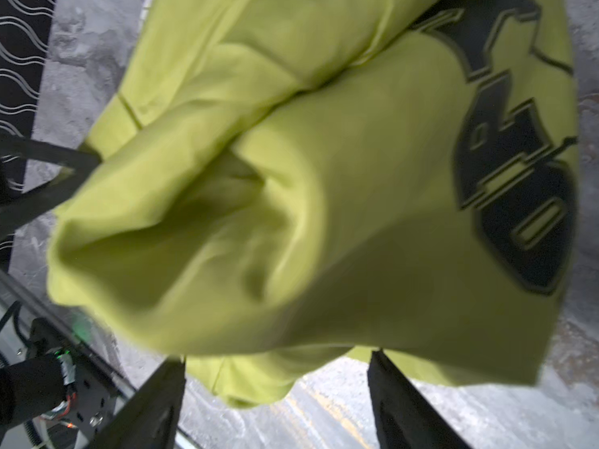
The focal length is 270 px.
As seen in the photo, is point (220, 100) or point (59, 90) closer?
point (220, 100)

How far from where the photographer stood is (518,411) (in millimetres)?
168

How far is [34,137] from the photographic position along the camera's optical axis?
409 mm

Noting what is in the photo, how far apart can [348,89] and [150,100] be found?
0.13 metres

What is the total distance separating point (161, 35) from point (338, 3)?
0.386ft

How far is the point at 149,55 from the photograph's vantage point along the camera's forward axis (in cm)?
13.9

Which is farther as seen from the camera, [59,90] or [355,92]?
[59,90]

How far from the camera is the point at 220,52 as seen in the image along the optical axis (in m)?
0.07

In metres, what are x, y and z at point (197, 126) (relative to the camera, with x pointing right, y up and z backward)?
(-0.027, 0.024, -0.068)

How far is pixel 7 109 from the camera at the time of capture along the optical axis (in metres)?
0.42

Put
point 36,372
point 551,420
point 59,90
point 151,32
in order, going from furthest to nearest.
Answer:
point 59,90 > point 36,372 > point 551,420 > point 151,32

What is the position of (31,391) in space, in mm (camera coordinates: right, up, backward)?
(-306, -179, -286)

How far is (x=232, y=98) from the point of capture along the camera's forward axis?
0.07 metres

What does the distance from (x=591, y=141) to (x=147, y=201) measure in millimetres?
221

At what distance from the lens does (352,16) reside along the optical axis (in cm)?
6.8

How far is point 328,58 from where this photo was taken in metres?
0.07

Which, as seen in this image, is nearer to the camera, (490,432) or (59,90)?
(490,432)

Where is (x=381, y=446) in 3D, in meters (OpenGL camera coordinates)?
(0.025, -0.066, -0.090)

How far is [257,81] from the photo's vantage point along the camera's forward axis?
67 mm

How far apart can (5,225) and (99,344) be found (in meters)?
0.25

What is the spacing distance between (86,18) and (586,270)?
1.948ft

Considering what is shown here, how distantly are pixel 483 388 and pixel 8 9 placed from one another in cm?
76.4

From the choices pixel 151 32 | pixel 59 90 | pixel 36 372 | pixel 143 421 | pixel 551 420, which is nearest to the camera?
pixel 143 421
